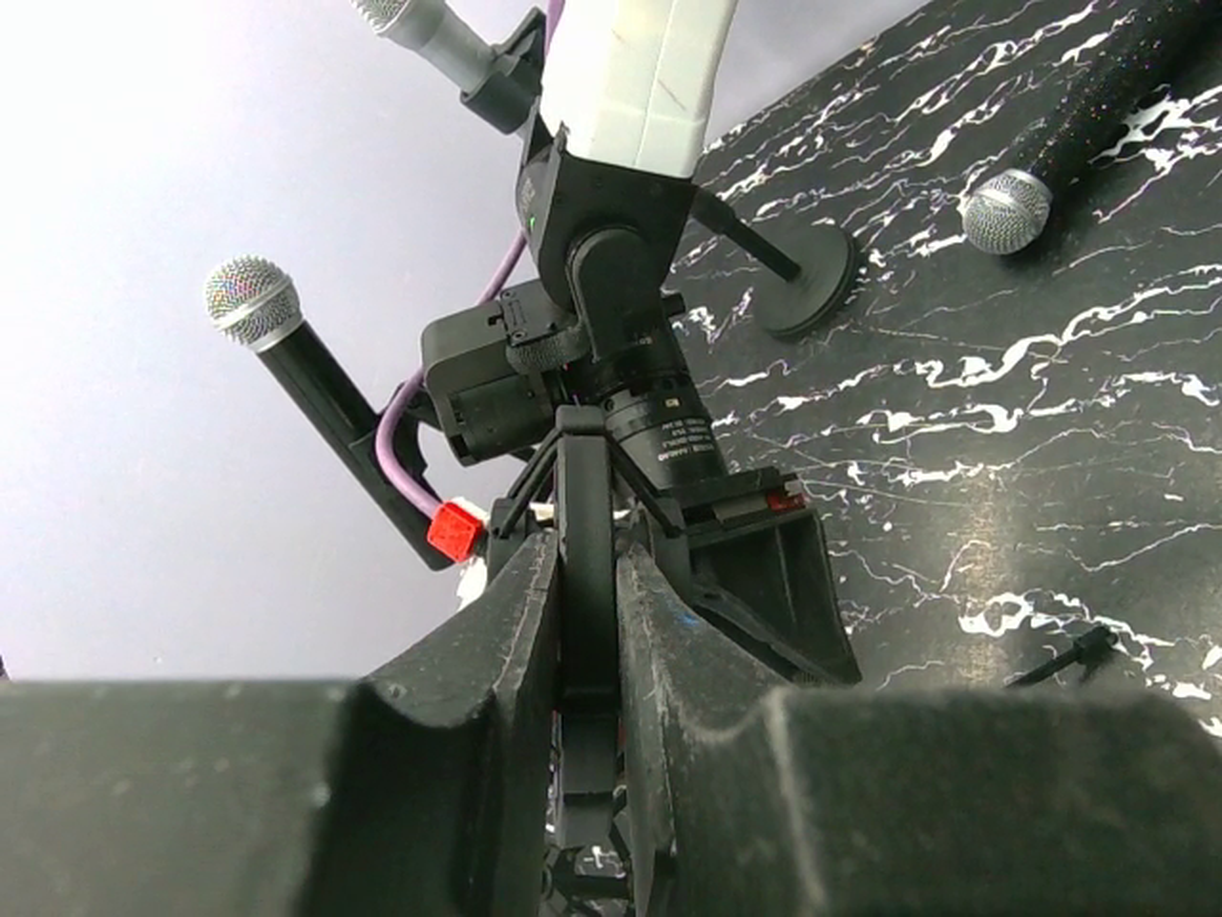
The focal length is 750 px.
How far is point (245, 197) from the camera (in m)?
0.731
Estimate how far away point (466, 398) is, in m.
0.345
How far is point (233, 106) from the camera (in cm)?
73.3
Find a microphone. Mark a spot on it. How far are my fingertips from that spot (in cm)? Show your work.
Where the fingertips would meet: at (587, 556), depth ≈ 14.9 cm
Microphone: at (1007, 211), depth ≈ 48.4 cm
Forward = object depth - fingertip depth = 48.4 - 14.9 = 33.5 cm
Right of the fingertips ≈ 27.0 cm
Down from the fingertips ≈ -18.4 cm
Distance = sqrt(forward^2 + right^2 + down^2) = sqrt(33.5^2 + 27.0^2 + (-18.4)^2) = 46.8 cm
